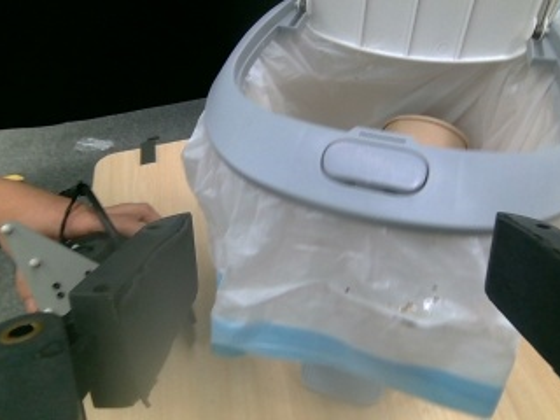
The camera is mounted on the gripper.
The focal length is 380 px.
Hey, which is nearer the camera, the bin located at x=401, y=188 or the matt paper cup located at x=424, y=132?
bin
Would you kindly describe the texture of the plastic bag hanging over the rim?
The bag is thin, wrinkled and slightly see-through.
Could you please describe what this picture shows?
A bin with a raised lid and a plastic liner stands on a light wooden table between two dark gripper fingers, with a brown cup inside it and a person's hand to the left.
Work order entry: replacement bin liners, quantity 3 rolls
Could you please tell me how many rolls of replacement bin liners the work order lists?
The work order lists 3 rolls of replacement bin liners.
Measure the bin located at x=401, y=188 to the matt paper cup located at x=424, y=132, straight line. Give it in inches. Leave out the unit.
6.5
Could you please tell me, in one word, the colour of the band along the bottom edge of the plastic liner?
Blue
